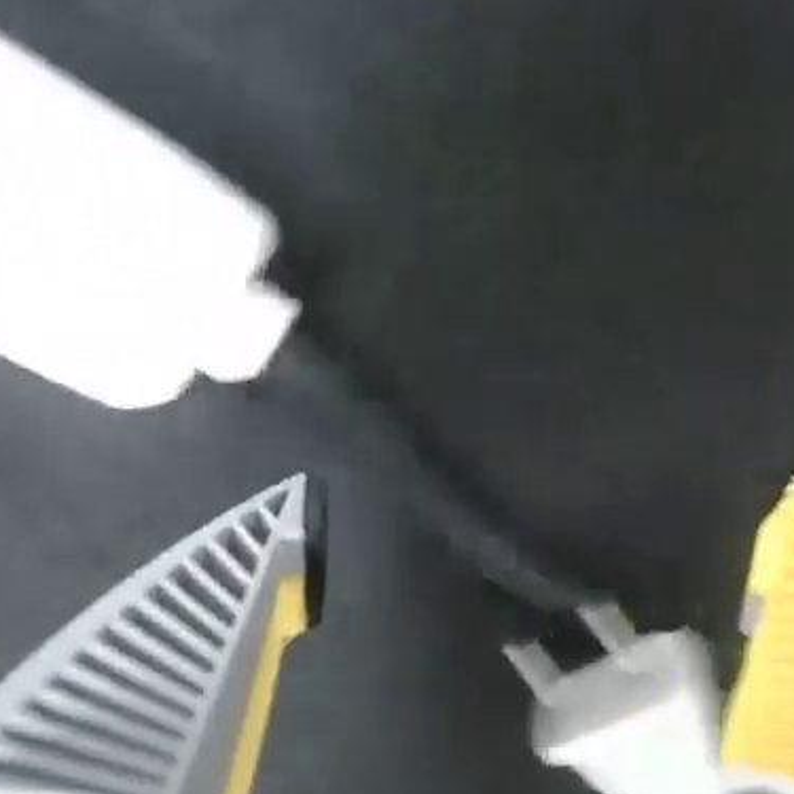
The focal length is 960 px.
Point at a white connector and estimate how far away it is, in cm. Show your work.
Position in the image: (627, 720)
Endpoints: (535, 752), (716, 698)
Size in pixels = √((716 - 535)² + (752 - 698)²) = 189 px
Real size ≈ 2.6 cm
Depth = focal length × real size / size in pixels = 960 × 2.6 / 189 = 13.2 cm
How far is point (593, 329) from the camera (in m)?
0.140
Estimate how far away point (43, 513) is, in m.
0.144
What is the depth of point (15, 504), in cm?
14.4
